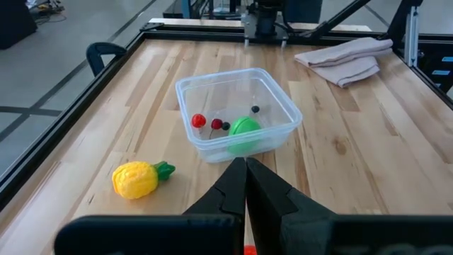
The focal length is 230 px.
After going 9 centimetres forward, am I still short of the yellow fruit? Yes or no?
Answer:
Yes.
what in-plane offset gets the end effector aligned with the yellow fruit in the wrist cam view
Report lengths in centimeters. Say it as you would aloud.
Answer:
Thirteen centimetres left / ten centimetres down.
